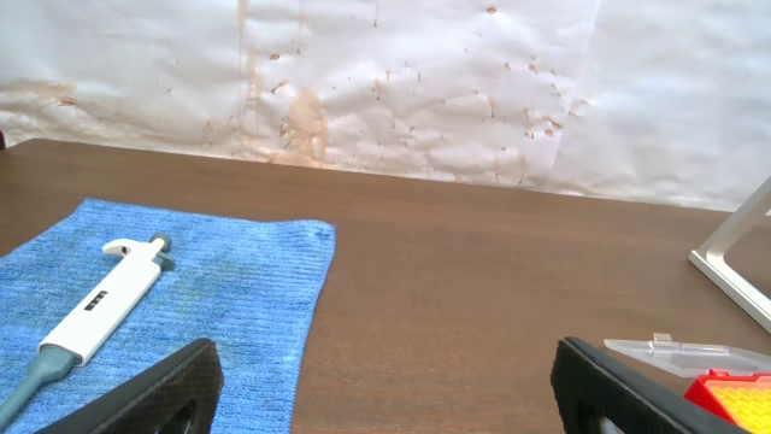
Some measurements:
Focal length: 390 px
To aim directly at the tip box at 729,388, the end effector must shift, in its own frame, down.
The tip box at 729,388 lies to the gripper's right.
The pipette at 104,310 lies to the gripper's left.
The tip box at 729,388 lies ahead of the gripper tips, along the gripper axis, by 5 inches.
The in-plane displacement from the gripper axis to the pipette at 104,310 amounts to 9 inches left and 5 inches down.
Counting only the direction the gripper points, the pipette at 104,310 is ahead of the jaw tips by 6 inches.
